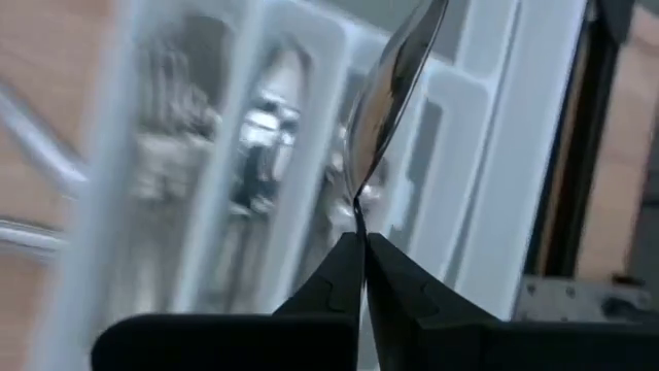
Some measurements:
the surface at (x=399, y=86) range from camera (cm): 9.4
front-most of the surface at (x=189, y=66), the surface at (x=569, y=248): surface at (x=189, y=66)
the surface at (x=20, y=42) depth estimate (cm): 19.0
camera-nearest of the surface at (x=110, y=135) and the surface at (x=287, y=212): surface at (x=110, y=135)
